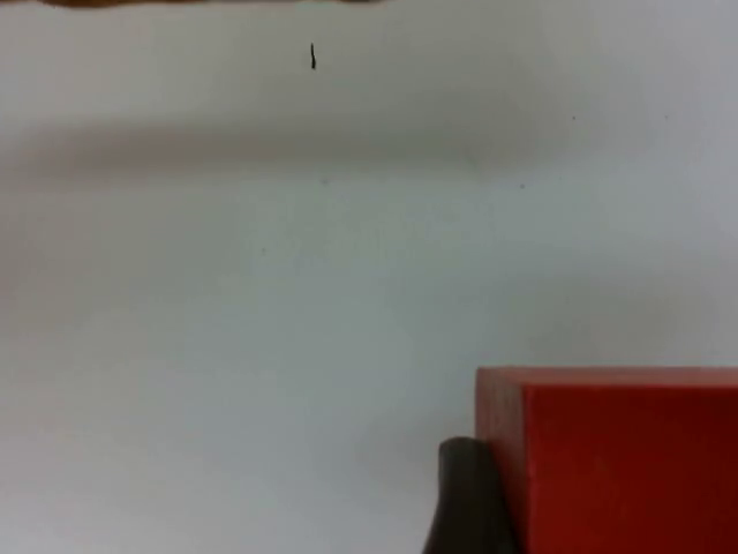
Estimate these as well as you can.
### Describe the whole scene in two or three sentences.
A mostly bare, pale surface with soft shadows fills the view. A red, box-shaped object is at the lower right with a dark, rounded-tipped item beside its left side. A brownish edge of something shows at the top left.

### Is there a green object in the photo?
No

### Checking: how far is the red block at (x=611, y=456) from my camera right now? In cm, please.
roughly 8.7 cm

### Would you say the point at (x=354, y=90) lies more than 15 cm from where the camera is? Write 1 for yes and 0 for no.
1

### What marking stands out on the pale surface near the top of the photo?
A short, thin black line

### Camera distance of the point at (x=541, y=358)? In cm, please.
roughly 34.8 cm

